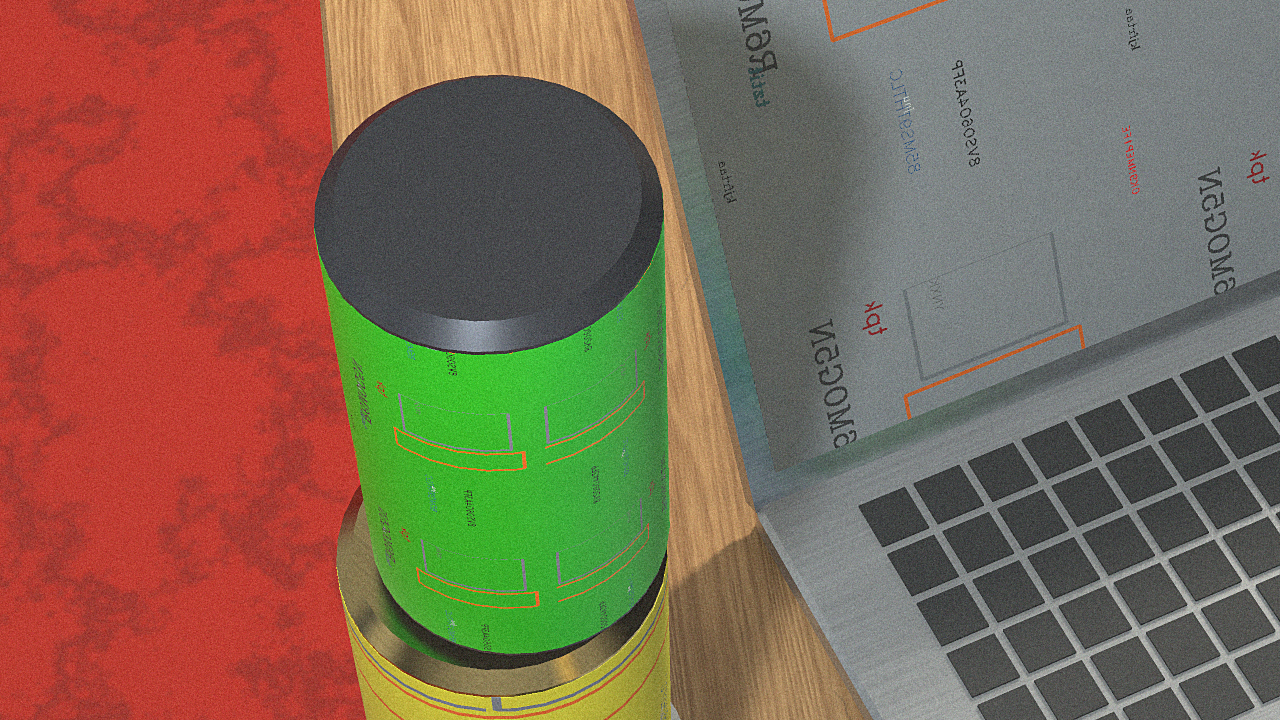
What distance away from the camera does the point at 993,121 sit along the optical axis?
0.863 m

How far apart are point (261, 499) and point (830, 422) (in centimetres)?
91.4

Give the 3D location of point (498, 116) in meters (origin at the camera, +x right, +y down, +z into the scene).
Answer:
(-0.027, -0.047, 0.551)

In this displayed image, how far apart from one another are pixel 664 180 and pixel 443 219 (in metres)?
0.443

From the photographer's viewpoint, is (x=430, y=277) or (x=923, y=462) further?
(x=923, y=462)

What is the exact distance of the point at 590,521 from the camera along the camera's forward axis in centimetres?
58.3

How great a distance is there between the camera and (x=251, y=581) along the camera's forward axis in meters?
1.716

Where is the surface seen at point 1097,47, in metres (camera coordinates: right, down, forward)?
(0.138, -0.094, 0.866)

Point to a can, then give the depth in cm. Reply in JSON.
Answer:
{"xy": [503, 357], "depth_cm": 52.6}

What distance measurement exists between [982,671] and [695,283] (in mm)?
143

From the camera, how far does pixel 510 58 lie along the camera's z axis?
1.009 m

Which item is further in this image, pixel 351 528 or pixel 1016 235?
pixel 1016 235

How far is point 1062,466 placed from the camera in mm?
892

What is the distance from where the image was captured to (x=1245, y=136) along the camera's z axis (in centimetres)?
89.9

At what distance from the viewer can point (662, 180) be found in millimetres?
977

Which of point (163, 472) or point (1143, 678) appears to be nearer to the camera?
point (1143, 678)

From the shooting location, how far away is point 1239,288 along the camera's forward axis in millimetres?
921

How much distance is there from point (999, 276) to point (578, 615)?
0.312 metres
